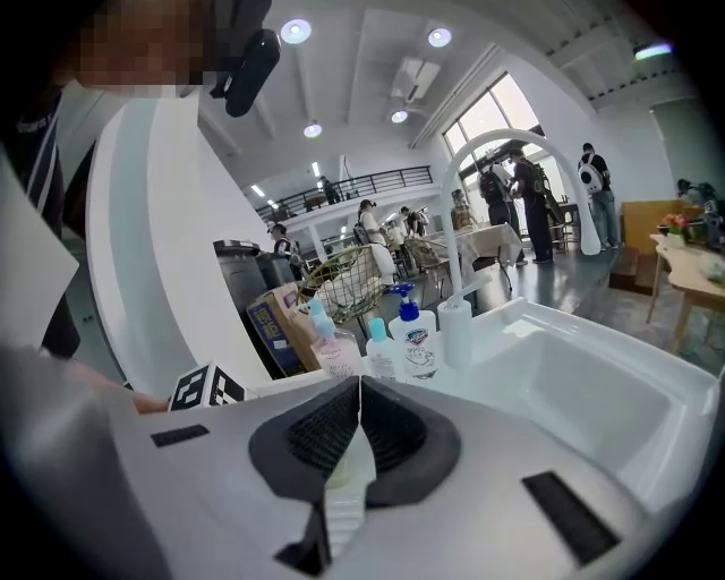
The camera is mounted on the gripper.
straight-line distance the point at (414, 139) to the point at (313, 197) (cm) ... 415.3
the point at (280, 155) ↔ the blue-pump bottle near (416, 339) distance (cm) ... 667.7
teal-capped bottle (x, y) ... (382, 350)
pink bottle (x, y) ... (334, 350)
